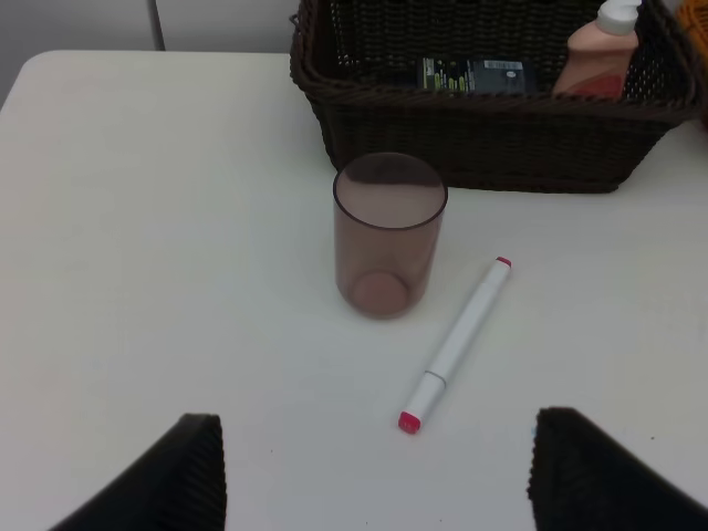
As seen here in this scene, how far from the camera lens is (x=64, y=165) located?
0.54 m

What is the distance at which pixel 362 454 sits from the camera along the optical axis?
395 millimetres

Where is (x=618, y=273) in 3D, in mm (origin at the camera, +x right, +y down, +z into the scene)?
(189, 3, 495)

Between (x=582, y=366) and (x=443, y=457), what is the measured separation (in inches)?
4.58

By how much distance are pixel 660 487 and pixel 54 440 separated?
378 millimetres

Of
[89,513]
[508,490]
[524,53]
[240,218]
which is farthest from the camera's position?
[524,53]

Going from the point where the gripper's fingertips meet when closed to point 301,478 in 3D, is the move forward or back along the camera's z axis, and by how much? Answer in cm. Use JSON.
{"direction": "forward", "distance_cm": 26.1}

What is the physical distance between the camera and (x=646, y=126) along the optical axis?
0.47 metres

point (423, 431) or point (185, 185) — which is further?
point (185, 185)

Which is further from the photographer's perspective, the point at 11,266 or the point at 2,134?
the point at 2,134

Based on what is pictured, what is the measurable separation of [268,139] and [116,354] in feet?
0.76

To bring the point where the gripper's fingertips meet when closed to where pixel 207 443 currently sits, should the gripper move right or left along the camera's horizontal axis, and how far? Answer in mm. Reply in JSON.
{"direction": "left", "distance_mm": 28}

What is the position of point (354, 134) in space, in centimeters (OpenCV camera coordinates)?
(-0.4, -10.0, 49.7)

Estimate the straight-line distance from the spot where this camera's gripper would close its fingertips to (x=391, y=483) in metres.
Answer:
0.28

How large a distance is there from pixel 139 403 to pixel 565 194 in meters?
0.36

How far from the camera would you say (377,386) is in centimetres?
42.5

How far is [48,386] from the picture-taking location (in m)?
0.41

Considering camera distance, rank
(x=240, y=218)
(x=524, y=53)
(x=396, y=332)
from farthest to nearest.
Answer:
(x=524, y=53) → (x=240, y=218) → (x=396, y=332)

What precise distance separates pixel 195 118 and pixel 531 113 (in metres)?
0.29

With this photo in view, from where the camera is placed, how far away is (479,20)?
0.60 metres

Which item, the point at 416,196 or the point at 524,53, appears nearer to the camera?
the point at 416,196

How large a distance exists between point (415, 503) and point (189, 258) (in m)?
0.23

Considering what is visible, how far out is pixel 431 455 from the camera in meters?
0.40

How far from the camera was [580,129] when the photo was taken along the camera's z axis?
1.567 ft

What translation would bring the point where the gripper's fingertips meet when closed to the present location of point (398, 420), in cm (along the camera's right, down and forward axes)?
(2.0, 6.0, 27.8)

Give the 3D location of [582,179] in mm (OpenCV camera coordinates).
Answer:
(174, -71, 529)

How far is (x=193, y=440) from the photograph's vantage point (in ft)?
0.35
